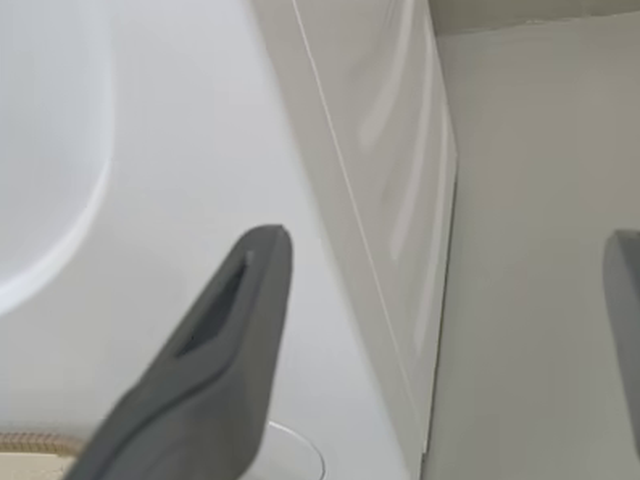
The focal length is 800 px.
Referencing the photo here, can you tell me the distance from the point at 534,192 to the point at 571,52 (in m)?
0.267

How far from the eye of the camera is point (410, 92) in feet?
1.959

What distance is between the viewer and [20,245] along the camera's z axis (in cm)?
46.9

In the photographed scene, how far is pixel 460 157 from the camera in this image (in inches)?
33.00

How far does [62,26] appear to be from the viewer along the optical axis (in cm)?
36.8

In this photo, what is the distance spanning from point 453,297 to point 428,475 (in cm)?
16.8

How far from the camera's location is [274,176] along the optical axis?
1.249ft

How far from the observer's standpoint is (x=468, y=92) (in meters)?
0.937

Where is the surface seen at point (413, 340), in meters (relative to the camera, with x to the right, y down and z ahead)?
(0.067, 0.069, 0.567)

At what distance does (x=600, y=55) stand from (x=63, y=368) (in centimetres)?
70.2

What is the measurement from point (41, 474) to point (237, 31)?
0.352m

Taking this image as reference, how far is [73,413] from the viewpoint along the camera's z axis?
54.6 cm

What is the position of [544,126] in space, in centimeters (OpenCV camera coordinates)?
(24.5, -12.2, 83.8)

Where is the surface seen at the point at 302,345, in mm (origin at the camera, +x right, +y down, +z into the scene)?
(-8, 57, 460)

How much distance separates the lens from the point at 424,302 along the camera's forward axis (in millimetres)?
606

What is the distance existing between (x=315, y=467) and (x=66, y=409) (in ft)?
0.530

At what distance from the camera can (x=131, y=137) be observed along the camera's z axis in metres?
0.382
